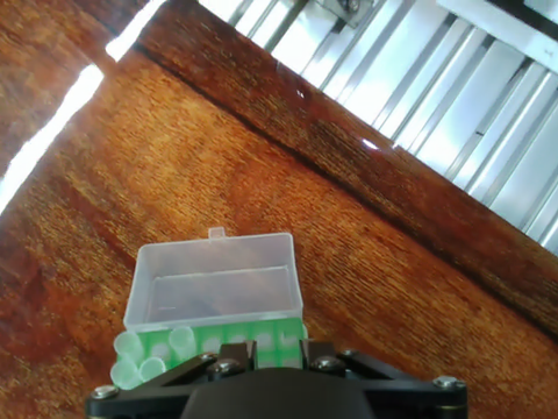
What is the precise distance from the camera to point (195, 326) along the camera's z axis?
0.351m

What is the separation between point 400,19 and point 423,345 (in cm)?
29.4

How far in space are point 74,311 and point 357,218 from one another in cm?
25.7

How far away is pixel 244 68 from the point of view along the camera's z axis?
1.551 feet

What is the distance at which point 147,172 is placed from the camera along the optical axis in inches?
18.27

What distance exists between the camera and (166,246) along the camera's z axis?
17.82 inches

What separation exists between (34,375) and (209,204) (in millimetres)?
206

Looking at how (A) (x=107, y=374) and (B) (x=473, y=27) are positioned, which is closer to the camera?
(A) (x=107, y=374)

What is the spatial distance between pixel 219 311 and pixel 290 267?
0.072 meters

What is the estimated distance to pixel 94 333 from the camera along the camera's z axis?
0.454 m

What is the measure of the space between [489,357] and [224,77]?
34.1 cm

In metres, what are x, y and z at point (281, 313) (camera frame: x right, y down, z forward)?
(0.002, 0.073, 0.367)

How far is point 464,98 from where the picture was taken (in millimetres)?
478

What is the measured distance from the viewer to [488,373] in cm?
46.0

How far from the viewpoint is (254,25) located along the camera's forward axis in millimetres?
476

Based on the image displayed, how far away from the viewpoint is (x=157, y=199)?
0.463m

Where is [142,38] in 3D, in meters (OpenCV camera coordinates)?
(-0.122, -0.152, 0.472)

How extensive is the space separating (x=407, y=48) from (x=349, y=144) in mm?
105

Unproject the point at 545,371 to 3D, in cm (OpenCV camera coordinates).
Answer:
(23.4, 14.2, 46.1)
